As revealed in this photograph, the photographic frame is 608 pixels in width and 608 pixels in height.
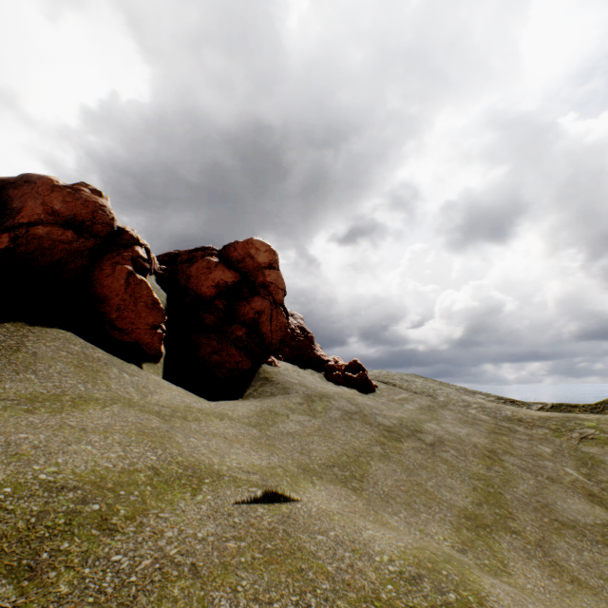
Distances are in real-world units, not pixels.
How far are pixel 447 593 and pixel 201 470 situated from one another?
380 cm

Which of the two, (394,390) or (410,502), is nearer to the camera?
(410,502)

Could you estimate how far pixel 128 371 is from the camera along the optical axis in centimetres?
840

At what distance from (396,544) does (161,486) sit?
3.61 m

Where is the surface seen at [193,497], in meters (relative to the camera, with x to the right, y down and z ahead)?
(-1.53, 2.68, 4.21)

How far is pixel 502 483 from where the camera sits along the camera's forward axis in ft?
33.4

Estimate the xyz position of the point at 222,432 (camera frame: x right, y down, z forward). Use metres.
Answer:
(-2.01, 3.18, 7.52)

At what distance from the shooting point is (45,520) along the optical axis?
10.1 feet

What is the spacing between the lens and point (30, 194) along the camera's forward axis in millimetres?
9852

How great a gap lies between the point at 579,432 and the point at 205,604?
118 feet

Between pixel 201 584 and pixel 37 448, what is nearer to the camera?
pixel 201 584

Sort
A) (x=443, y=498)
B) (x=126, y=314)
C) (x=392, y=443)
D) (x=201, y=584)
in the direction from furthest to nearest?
1. (x=392, y=443)
2. (x=126, y=314)
3. (x=443, y=498)
4. (x=201, y=584)

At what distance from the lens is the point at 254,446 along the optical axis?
745 centimetres

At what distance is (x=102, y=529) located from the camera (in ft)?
10.5

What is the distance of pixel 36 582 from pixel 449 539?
712 centimetres

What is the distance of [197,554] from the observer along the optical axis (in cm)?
328

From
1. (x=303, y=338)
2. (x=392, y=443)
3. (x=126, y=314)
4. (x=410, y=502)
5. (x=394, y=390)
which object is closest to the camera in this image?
(x=410, y=502)

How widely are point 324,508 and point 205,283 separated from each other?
48.7 feet

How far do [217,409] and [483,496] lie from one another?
27.7ft

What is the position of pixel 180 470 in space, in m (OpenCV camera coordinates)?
(-1.95, 2.62, 4.77)

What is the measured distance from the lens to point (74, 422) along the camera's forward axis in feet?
17.0

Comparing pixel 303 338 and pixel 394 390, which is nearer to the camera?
pixel 394 390

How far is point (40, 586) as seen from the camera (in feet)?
8.36
